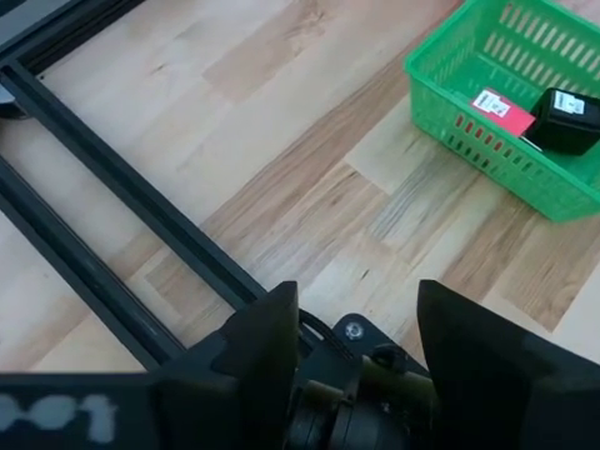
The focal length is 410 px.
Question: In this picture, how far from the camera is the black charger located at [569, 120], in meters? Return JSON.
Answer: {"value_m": 0.251}

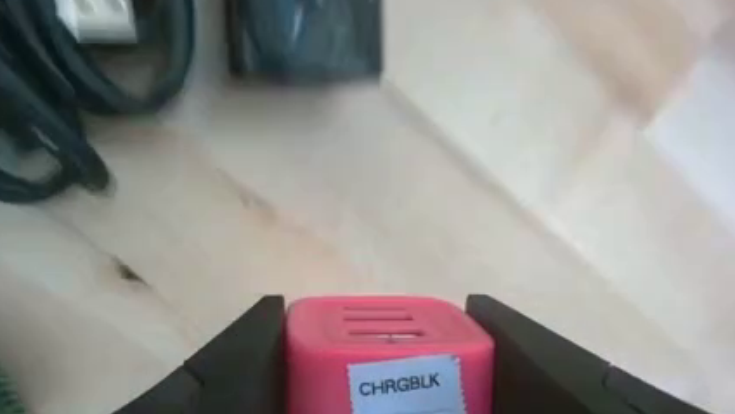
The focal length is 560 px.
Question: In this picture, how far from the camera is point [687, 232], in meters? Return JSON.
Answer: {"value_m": 0.190}

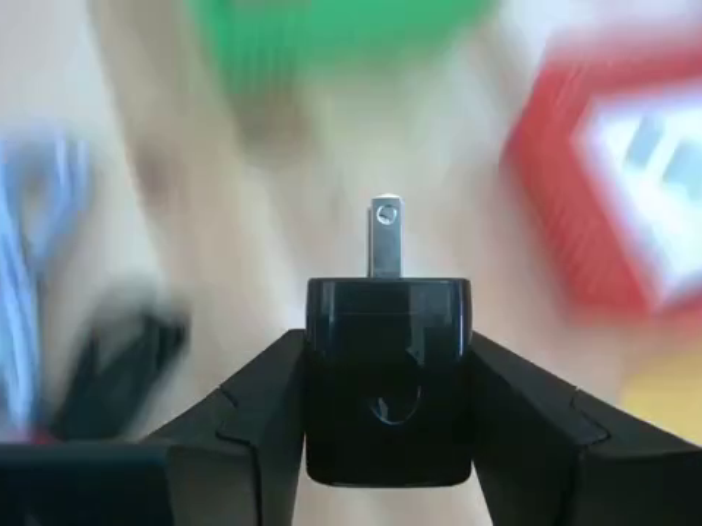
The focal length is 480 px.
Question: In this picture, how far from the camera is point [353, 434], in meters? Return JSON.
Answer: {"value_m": 0.089}

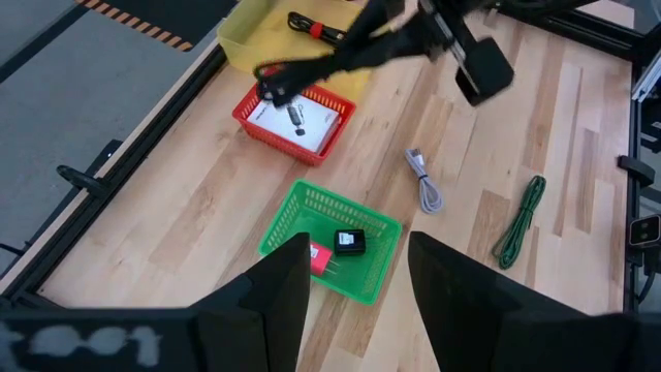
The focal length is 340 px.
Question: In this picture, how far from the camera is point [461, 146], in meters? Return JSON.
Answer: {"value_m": 0.566}

